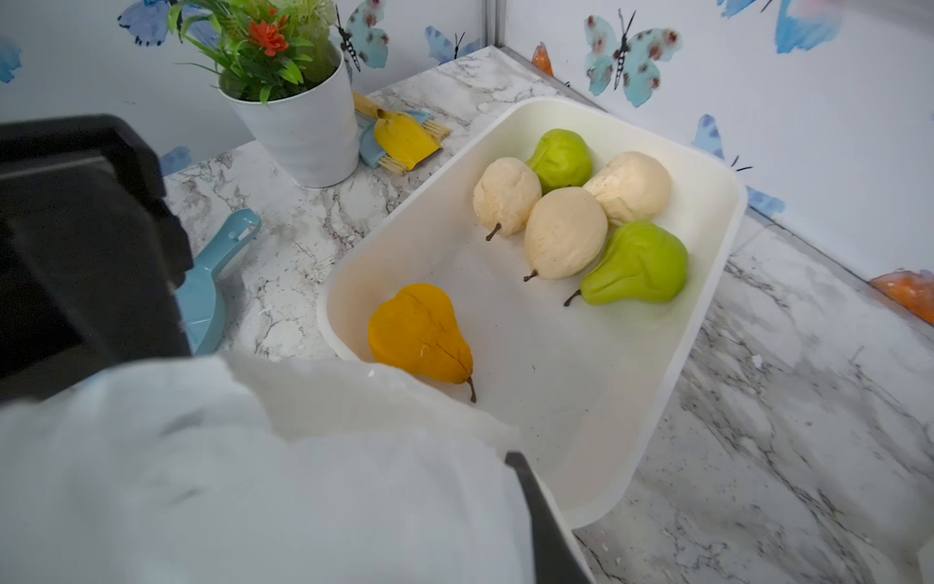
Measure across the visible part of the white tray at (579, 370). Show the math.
True size ≈ 24.9 cm
Edges: (425, 181), (680, 370)
Apparent size = √((680 − 425)² + (370 − 181)²) = 317 px
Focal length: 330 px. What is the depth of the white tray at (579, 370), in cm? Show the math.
Distance from the camera = focal length × true size ÷ apparent size = 330 × 24.9 ÷ 317 = 25.9 cm
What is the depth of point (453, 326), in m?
0.27
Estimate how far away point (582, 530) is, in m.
0.23
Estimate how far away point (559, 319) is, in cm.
30.8
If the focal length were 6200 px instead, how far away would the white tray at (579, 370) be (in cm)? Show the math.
Distance from the camera = focal length × true size ÷ apparent size = 6200 × 24.9 ÷ 317 = 487.0 cm
